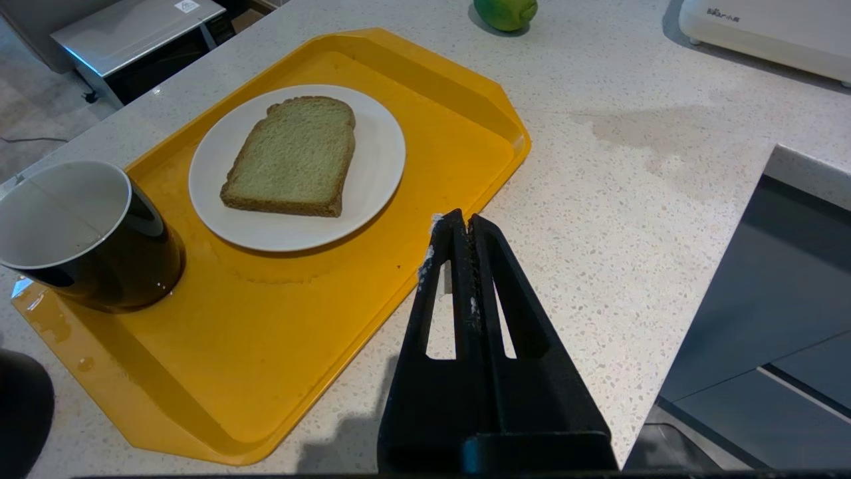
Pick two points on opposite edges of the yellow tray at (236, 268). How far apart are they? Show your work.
True size ≈ 43.1 cm
Edge pixels: (107, 415), (427, 51)
Apparent size = √((427 - 107)² + (415 - 51)²) = 485 px
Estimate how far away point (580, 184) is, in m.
0.415
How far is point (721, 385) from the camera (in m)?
0.835
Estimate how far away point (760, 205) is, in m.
0.504
